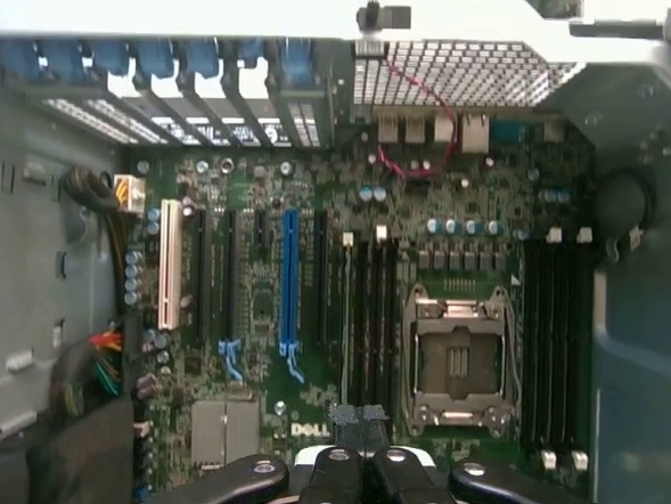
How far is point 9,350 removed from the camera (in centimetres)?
21.7

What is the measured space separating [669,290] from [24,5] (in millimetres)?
324

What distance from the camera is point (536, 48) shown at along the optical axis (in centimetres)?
16.8

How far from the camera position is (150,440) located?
312mm

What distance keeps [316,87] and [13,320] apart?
7.35 inches

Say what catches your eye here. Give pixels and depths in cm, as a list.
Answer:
- open processor socket [456, 363]: 30.7 cm
- motherboard [258, 317]: 31.3 cm

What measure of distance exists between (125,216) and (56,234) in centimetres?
6.1

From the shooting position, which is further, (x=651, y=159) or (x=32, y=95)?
(x=651, y=159)

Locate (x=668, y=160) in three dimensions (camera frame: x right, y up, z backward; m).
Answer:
(0.180, 0.050, -0.240)

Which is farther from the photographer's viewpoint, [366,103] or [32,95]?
[366,103]

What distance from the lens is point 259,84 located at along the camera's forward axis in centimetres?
20.7

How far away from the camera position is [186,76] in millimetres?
205

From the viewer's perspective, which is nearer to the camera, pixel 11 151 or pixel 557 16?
pixel 11 151

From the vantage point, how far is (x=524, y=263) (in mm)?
310

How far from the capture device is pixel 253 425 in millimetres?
304

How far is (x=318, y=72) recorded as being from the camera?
20.3cm

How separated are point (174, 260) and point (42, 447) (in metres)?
0.133

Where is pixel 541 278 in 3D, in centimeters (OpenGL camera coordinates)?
(14.2, -1.8, -30.7)
